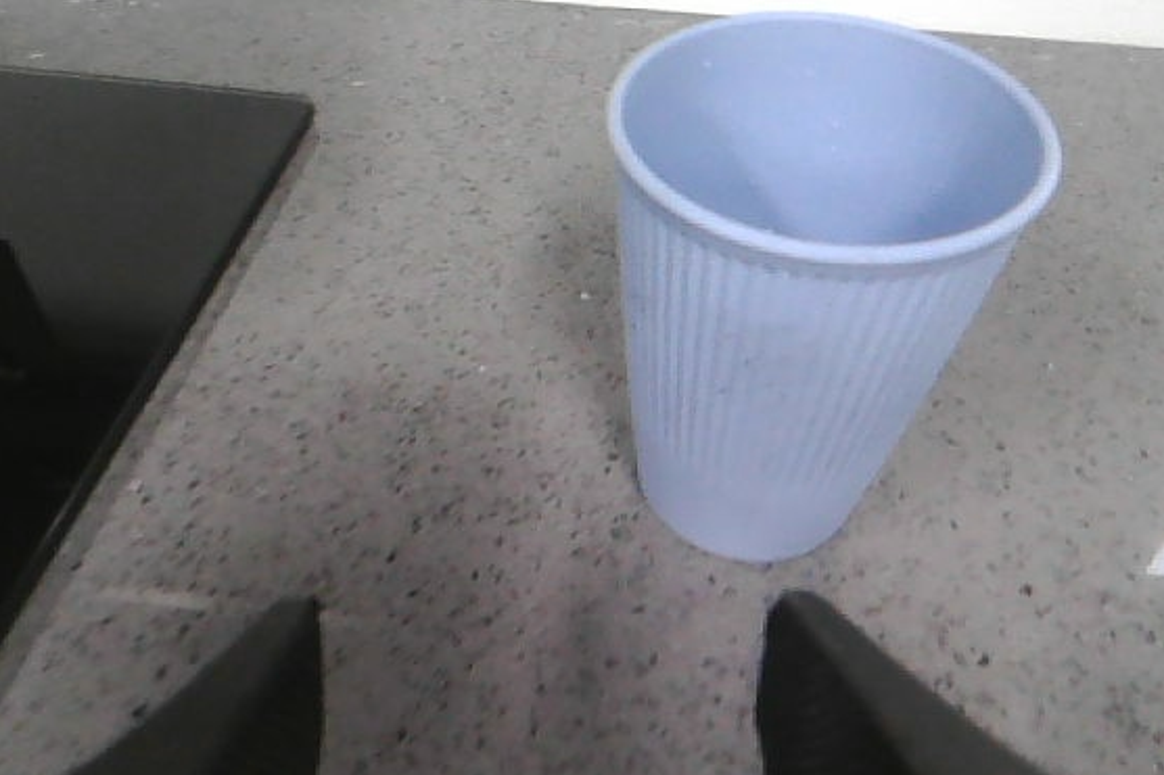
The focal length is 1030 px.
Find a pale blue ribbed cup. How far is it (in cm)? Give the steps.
Pixel: (832, 178)
Opposite edges: (637, 451), (903, 28)
Size in the image = sqrt((903 - 637)^2 + (451 - 28)^2) = 500 px
Actual size ≈ 10.8 cm
Depth = focal length * actual size / size in the image = 1030 * 10.8 / 500 = 22.2 cm
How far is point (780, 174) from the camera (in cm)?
24.0
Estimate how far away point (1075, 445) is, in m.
0.280
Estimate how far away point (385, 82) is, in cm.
40.7
